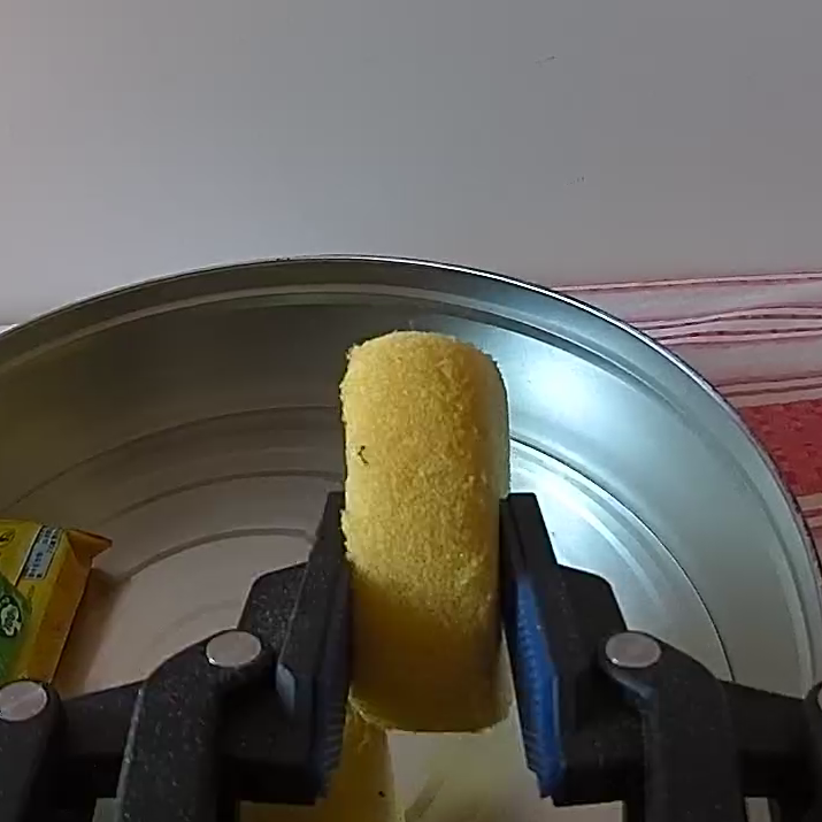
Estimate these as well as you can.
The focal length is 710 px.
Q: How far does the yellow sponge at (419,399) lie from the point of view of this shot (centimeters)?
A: 11.2 centimeters.
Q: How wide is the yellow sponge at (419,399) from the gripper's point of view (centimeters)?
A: 2.3 centimeters.
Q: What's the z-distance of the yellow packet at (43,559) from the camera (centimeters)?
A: 18.9 centimeters.
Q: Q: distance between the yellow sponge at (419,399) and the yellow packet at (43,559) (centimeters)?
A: 15.0 centimeters.
